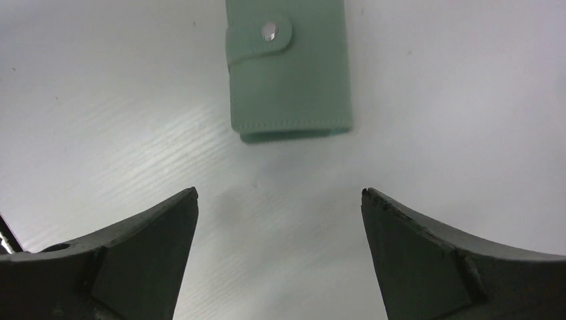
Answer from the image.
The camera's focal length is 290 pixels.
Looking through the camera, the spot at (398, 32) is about 19.6 centimeters away.
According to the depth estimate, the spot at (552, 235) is 19.8 centimeters from the camera.
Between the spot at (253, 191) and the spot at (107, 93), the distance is 11.3 centimeters.
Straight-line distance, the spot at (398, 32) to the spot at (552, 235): 17.6 centimeters.
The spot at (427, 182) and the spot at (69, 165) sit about 23.3 centimeters from each other.
